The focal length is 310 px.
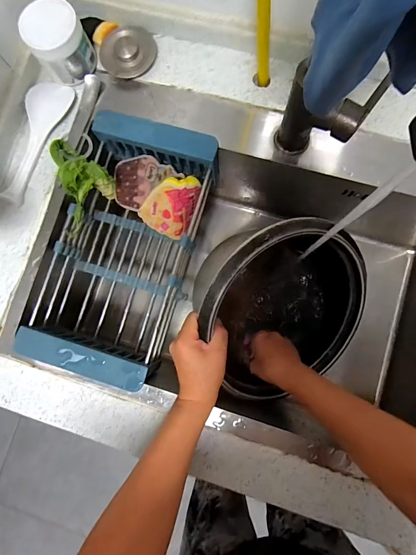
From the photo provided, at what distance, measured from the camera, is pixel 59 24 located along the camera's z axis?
1.323 ft

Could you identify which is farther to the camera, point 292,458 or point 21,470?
point 21,470

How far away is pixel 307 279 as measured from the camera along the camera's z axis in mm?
533

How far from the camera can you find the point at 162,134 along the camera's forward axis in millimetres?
462

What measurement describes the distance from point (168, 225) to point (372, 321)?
0.436 metres

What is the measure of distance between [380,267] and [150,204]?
0.459 meters

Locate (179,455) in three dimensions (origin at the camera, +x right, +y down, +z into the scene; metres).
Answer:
(-0.032, 0.195, 0.337)

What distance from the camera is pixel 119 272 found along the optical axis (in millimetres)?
521

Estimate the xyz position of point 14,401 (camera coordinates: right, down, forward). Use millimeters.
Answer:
(-266, 171, 424)

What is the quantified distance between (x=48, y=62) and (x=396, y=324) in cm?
70.8

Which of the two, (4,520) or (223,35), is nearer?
(223,35)

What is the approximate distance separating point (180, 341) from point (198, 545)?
46.4 cm

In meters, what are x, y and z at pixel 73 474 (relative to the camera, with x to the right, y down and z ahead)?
(-0.518, 0.758, 1.188)

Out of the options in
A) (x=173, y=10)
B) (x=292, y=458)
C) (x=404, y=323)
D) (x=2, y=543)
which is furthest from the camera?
(x=2, y=543)

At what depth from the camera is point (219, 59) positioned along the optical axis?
47.2 cm

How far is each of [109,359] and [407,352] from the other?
489 mm

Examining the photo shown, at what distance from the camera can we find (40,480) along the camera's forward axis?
1187 millimetres

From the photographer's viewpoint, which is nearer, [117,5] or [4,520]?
[117,5]

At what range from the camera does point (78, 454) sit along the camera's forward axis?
120.5 cm

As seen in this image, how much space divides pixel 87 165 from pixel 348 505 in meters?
0.557

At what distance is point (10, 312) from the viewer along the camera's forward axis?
1.458 ft

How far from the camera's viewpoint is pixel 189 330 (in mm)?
378

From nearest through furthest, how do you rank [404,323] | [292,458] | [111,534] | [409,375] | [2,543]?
[111,534] → [292,458] → [409,375] → [404,323] → [2,543]
